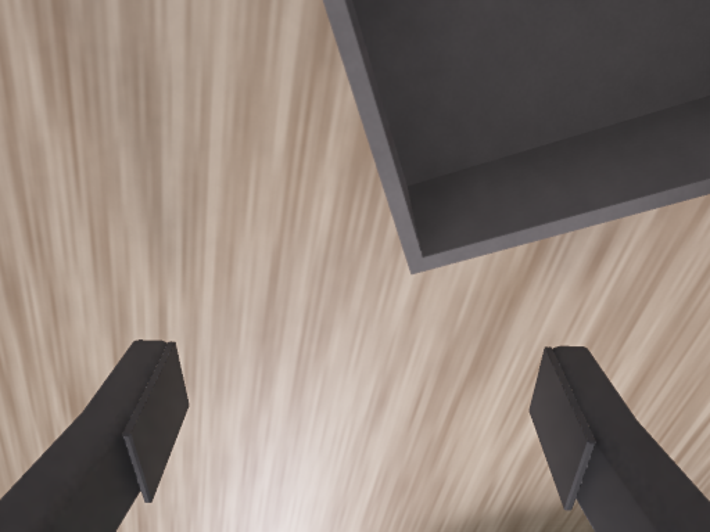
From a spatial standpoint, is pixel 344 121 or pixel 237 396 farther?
pixel 237 396

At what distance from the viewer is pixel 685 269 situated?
0.436ft

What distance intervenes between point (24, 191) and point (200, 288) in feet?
0.151

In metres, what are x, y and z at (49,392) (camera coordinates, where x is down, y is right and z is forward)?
(0.038, -0.091, 0.156)

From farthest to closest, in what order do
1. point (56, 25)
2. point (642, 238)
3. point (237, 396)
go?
point (237, 396) → point (642, 238) → point (56, 25)

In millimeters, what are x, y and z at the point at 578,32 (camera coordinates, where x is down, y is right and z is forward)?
(-45, 43, 101)

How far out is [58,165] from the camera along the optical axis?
119mm

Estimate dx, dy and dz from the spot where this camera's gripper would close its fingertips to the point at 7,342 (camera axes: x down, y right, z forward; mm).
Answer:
(-5, -98, 20)

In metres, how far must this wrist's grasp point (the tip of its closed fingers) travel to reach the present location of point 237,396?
0.049

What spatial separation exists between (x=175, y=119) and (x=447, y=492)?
0.146 m

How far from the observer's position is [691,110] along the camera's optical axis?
4.12 inches

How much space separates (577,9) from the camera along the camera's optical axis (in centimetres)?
9.9

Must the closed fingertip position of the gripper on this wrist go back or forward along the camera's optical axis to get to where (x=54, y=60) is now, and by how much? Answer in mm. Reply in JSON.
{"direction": "back", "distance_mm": 19}

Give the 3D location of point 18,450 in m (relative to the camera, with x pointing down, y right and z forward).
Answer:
(0.060, -0.109, 0.169)

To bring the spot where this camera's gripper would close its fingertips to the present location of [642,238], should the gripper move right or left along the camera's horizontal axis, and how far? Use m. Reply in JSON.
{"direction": "right", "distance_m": 0.070}

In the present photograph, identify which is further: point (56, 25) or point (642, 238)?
point (642, 238)

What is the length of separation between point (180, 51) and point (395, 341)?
0.291 feet

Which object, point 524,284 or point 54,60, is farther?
point 524,284

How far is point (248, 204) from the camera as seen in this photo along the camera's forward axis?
0.406ft

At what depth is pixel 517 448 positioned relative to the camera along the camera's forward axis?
16.8 centimetres

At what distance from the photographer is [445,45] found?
103mm

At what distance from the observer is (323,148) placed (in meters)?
0.117

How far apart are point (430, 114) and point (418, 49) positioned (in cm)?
1.3

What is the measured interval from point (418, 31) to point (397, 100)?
14mm

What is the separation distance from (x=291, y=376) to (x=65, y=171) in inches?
3.11

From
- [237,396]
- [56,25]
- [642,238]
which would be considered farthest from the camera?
[237,396]

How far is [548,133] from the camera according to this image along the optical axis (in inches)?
4.40
